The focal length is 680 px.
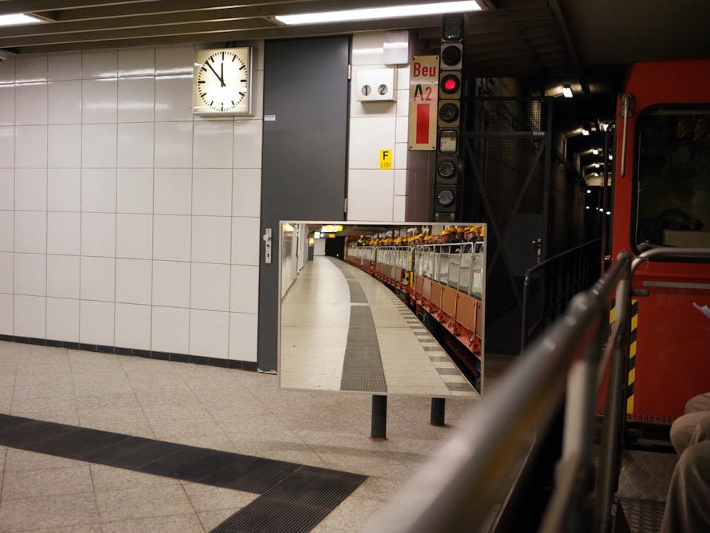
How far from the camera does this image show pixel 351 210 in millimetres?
6681

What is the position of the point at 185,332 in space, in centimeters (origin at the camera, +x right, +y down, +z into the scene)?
(-182, 71, 737)

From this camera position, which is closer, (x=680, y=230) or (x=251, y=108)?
(x=680, y=230)

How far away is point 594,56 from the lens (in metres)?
7.60

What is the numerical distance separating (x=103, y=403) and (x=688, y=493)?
4682mm

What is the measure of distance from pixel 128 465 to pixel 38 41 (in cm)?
495

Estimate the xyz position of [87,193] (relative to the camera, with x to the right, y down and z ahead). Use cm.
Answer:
(-303, -83, 779)

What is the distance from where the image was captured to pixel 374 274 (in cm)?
439

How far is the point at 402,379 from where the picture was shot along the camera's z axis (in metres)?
4.42

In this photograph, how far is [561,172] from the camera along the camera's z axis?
14894 millimetres

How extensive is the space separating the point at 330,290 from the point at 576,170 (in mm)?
15517

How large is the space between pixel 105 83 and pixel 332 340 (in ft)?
15.8

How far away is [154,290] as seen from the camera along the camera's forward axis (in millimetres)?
7503

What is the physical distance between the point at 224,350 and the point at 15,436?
2.66m

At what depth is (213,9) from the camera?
5.91 meters

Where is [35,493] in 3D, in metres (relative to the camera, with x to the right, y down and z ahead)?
(-1.74, 1.24, 3.76)

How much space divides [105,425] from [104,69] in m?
4.30

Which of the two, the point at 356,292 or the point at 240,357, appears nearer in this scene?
the point at 356,292

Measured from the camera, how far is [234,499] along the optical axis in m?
3.70

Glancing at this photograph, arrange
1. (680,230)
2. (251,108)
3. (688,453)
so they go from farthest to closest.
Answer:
1. (251,108)
2. (680,230)
3. (688,453)

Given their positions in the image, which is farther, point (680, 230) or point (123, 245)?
point (123, 245)

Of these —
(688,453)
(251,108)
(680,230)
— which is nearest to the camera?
(688,453)

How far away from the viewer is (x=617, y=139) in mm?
3978
